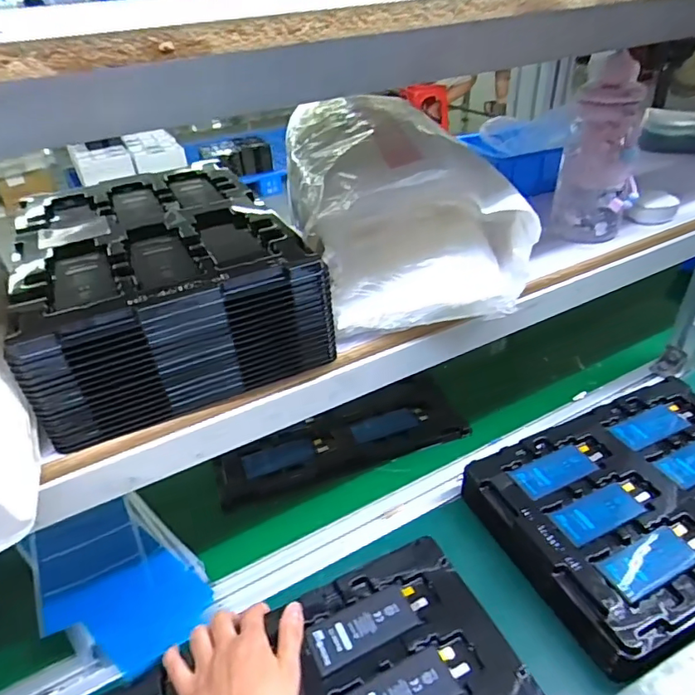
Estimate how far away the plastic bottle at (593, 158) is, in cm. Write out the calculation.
Opposite edges: (627, 50), (584, 243)
Physical size ≈ 21.9 cm
Apparent size = √((627 - 584)² + (243 - 50)²) = 198 px
Focal length ≈ 520 px
Distance from the camera = focal length · physical size / apparent size = 520 · 21.9 / 198 = 57.5 cm
